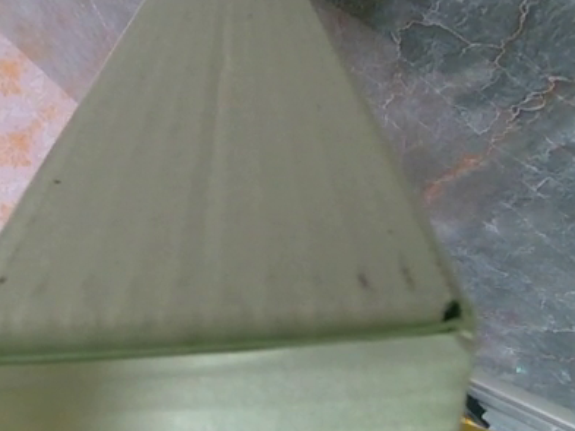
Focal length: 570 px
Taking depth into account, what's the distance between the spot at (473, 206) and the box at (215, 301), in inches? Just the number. 7.0
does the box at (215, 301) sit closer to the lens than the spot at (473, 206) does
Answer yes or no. Yes
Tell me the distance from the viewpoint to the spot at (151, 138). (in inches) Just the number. 2.9
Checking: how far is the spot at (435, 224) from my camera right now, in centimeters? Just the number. 24.6
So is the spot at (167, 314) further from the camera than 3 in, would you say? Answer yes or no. No
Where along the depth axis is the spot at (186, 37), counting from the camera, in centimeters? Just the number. 10.8
